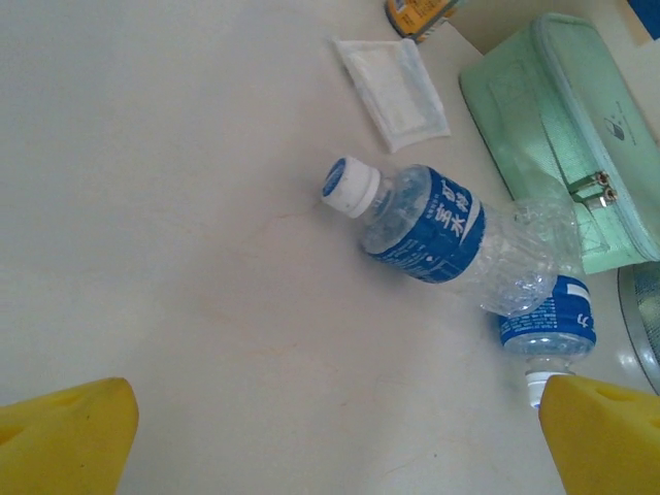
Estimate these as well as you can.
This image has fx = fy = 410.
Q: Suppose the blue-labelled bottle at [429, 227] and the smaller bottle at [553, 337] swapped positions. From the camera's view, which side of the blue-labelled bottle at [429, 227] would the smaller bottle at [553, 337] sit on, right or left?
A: left
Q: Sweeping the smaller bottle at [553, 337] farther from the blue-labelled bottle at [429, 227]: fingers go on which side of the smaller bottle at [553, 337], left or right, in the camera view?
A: left
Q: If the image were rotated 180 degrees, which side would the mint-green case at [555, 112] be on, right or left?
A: left
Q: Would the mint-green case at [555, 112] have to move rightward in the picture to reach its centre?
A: no
